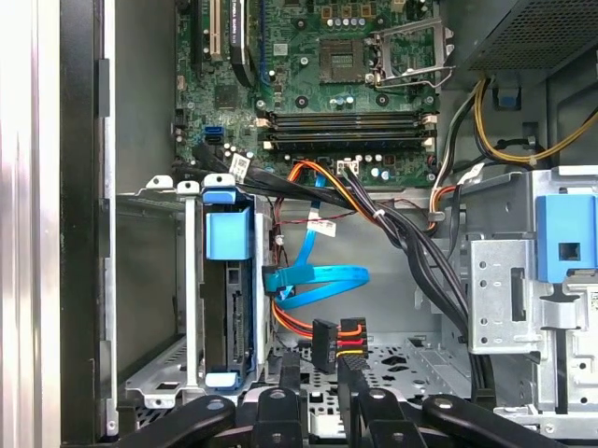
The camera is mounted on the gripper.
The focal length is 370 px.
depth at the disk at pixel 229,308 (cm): 21.0
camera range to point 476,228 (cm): 26.8
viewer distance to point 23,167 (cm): 37.7
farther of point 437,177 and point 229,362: point 437,177
